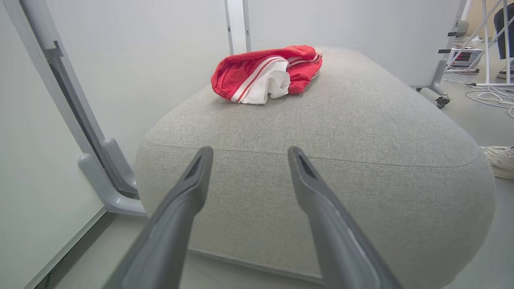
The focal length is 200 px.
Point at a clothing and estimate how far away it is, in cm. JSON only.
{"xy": [255, 75], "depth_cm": 35.5}
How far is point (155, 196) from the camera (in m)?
0.332
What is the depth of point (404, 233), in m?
0.228
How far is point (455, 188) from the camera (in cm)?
21.0
